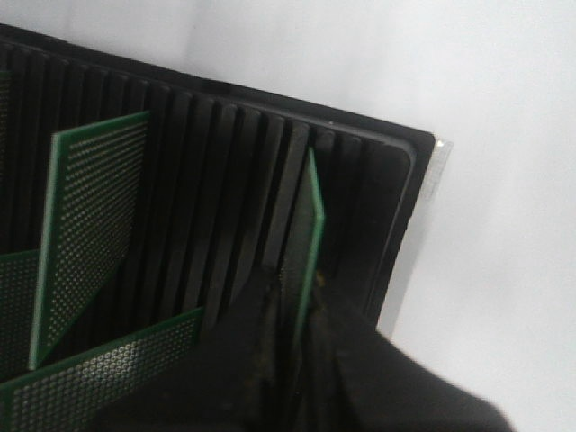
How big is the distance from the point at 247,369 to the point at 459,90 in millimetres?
144

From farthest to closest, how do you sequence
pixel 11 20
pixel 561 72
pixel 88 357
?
pixel 11 20 → pixel 561 72 → pixel 88 357

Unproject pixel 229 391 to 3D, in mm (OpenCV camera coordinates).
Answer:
(-8, 28, 63)

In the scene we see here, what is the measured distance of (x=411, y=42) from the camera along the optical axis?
17.7 centimetres

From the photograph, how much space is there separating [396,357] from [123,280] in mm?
140

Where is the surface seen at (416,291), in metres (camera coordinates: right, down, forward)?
(0.053, 0.039, 0.183)

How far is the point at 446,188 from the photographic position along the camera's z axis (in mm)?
177

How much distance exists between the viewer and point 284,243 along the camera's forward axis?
16.4 cm

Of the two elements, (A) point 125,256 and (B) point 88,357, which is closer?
(B) point 88,357

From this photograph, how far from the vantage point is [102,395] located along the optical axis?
0.149 meters

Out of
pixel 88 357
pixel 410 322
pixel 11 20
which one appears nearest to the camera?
pixel 88 357

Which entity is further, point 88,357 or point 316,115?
point 316,115

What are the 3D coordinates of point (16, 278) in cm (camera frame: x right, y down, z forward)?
(-11.6, 3.5, 19.0)

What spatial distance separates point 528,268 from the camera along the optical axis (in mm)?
172

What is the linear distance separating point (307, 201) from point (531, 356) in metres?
0.119

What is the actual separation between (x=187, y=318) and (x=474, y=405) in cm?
13.1

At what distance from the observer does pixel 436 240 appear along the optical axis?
0.180 m

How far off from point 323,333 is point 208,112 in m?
0.105

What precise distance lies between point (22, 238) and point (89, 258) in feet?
0.257

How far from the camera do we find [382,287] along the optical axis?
167 millimetres

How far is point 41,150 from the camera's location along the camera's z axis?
0.188 m

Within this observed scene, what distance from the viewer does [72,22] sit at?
0.216 m

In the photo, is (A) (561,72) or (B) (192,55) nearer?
(A) (561,72)
